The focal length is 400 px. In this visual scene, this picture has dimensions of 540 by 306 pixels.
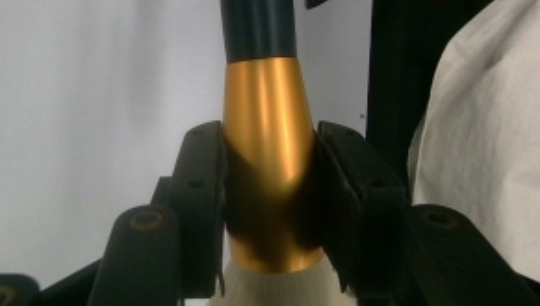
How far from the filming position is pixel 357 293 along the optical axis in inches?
2.95

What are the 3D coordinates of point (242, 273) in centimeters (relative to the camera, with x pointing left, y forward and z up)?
(0.6, 8.5, -2.5)

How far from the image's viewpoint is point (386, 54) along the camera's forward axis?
28.1 cm

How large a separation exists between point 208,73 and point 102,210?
7.7 cm

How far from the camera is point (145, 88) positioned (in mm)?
177

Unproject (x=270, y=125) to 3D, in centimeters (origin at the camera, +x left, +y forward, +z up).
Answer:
(0.0, 7.9, 0.6)

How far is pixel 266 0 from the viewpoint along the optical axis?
0.081 m

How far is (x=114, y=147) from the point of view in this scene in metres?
0.171

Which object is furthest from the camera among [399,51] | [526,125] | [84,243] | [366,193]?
[399,51]

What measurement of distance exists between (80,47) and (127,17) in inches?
0.99

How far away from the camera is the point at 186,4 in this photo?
18.5cm

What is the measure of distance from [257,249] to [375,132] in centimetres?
21.2

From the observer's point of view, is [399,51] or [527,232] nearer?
[527,232]

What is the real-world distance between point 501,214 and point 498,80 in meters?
0.076

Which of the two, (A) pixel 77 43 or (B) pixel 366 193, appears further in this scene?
(A) pixel 77 43

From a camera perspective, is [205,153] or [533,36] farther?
[533,36]

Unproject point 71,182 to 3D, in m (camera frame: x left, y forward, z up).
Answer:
(0.085, 0.166, -0.013)

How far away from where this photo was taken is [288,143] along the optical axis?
80 millimetres

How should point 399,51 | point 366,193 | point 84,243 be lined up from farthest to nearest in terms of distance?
point 399,51, point 84,243, point 366,193

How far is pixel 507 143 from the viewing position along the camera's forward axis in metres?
0.236

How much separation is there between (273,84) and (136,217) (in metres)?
0.036

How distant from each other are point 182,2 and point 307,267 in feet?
0.485

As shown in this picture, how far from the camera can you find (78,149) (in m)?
0.168
